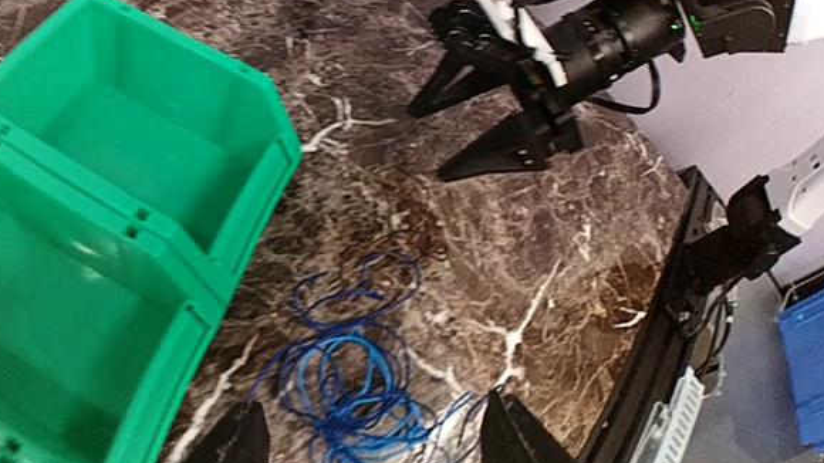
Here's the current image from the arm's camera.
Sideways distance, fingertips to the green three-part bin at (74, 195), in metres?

0.139 m left.

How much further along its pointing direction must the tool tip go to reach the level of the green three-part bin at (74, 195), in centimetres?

Roughly 11.4 cm.

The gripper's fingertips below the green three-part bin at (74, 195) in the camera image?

Yes.

